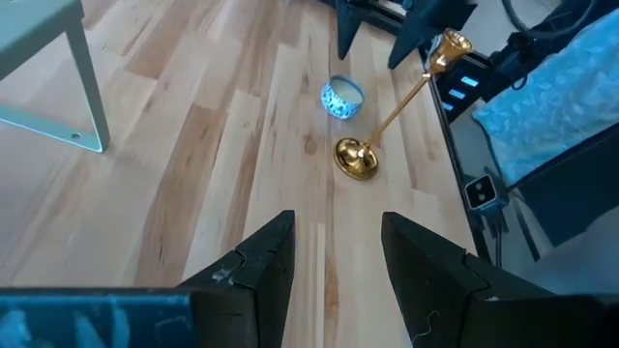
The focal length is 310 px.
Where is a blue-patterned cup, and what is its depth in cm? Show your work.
Pixel: (342, 96)
Edge pixels: (326, 84), (357, 110)
Size in pixels = √((357 - 326)² + (110 - 84)²) = 40 px
Real size ≈ 5.8 cm
Depth = focal length × real size / size in pixels = 310 × 5.8 / 40 = 45.0 cm
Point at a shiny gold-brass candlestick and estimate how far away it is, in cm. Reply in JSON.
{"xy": [355, 159], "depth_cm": 41.7}
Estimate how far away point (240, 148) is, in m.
0.36
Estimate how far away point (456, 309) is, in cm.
6.2
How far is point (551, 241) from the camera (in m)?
2.03
